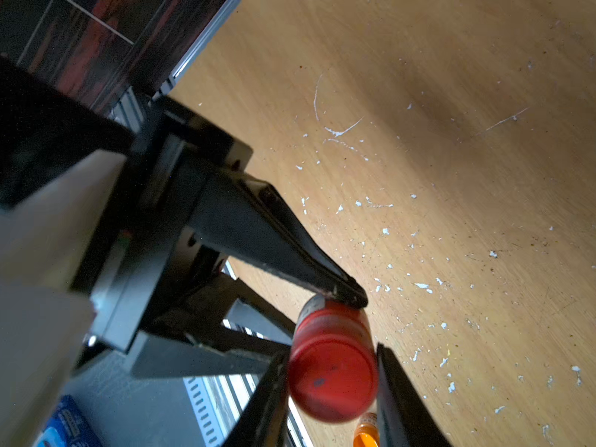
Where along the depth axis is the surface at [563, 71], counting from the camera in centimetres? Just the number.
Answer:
22.5
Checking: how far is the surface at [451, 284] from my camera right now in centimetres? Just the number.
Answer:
26.3
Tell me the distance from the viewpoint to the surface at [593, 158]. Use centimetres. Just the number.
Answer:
21.0
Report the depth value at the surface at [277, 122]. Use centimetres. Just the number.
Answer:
39.3
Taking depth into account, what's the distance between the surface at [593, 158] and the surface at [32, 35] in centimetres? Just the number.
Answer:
80.6
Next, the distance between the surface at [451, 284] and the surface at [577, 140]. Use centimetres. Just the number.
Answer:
18.0
